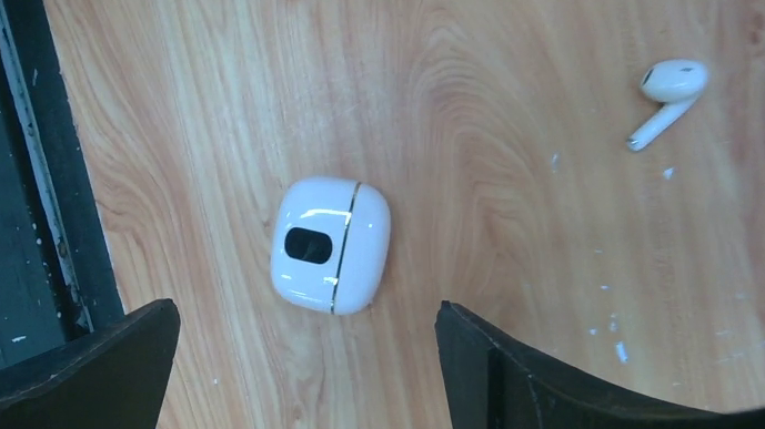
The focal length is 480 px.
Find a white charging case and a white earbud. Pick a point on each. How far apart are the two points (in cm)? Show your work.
White charging case: at (333, 221), depth ≈ 17.9 cm
White earbud: at (673, 84), depth ≈ 16.2 cm
Gap across the image ≈ 12.5 cm
Depth gap = 17.9 − 16.2 = 1.7 cm
Distance = √(gap across the image² + depth gap²) = √(12.5² + 1.7²) = 12.6 cm
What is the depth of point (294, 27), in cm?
19.5
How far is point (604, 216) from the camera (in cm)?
18.1
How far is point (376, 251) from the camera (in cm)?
18.1
